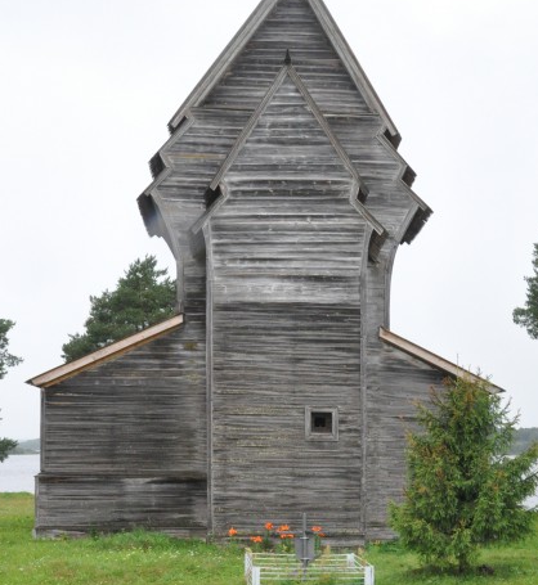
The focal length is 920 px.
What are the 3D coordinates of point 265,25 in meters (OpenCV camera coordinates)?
(-0.08, -6.72, 22.87)

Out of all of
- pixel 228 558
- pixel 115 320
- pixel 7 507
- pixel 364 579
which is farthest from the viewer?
pixel 115 320

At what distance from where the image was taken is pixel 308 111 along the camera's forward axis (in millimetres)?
20512

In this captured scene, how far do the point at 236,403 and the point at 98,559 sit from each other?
4.34m

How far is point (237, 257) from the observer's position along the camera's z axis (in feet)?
65.8

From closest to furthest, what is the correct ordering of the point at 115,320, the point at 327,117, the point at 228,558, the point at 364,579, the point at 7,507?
1. the point at 364,579
2. the point at 228,558
3. the point at 327,117
4. the point at 7,507
5. the point at 115,320

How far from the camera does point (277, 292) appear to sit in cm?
1996

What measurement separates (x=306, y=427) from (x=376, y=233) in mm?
4550

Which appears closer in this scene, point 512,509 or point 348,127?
point 512,509

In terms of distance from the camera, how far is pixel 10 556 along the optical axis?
1822 cm

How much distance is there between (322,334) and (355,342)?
754 mm

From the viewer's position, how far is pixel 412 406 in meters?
20.5

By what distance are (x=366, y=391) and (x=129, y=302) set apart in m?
29.3

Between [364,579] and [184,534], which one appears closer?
[364,579]

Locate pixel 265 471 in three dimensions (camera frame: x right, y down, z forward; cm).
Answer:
(-6, 381, 1968)

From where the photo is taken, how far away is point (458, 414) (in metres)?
15.7

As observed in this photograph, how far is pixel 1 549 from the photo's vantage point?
19.1 metres

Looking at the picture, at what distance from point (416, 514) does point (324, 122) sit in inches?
361

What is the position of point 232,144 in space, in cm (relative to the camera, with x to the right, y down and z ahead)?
(-88, -358, 2210)

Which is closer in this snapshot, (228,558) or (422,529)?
(422,529)

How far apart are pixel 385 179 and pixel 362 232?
3.20m

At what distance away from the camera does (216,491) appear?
1960 cm

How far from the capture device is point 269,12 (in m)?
22.8
